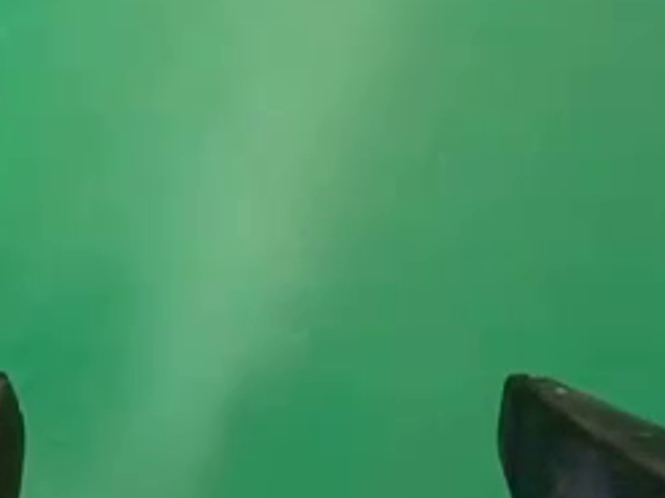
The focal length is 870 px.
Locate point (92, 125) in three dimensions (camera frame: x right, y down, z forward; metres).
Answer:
(-0.061, -0.032, 0.217)

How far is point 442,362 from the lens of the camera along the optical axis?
0.775 feet

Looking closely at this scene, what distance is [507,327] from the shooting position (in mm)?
241

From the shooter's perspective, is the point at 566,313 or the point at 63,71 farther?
the point at 566,313

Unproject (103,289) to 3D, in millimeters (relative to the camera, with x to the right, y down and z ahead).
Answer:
(-58, 10, 216)

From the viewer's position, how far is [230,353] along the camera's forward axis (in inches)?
8.78

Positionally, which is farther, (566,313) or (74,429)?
(566,313)

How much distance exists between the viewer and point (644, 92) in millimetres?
254

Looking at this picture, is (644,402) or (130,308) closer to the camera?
(130,308)

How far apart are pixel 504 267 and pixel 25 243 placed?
12.6cm

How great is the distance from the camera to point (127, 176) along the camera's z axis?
0.22 meters

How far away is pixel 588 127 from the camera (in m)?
0.25

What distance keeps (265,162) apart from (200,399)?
0.06 metres

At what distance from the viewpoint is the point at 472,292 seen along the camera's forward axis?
239 millimetres

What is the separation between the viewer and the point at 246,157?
0.742 feet

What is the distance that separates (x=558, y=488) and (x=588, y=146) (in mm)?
167

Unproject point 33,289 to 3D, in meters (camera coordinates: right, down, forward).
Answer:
(-0.075, 0.010, 0.211)

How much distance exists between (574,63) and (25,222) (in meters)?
0.15

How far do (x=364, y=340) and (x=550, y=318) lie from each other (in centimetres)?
5.1

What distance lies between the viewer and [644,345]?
25.0cm
